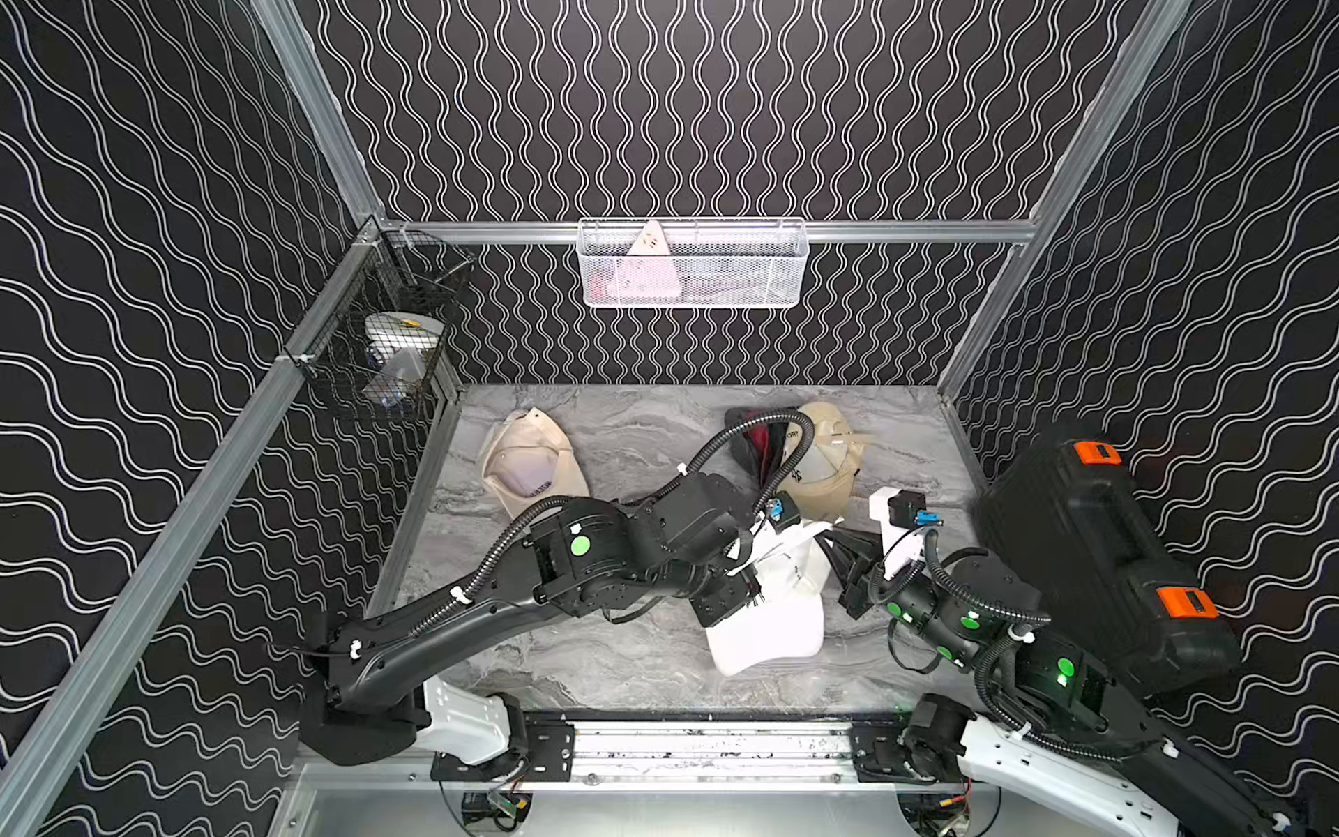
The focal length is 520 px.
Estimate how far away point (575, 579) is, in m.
0.381
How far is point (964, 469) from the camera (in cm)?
109.3
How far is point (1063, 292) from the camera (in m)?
0.899
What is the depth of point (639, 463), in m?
1.107
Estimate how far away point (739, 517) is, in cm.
42.3
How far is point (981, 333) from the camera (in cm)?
111.0
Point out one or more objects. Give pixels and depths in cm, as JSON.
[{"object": "pink triangular card", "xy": [640, 278], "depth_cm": 89.4}, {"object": "black plastic tool case", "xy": [1070, 526], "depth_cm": 75.6}]
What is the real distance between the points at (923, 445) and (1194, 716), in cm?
59.5
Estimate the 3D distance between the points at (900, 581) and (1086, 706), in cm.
17.6
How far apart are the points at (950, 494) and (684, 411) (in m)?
0.580
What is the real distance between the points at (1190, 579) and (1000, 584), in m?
0.403
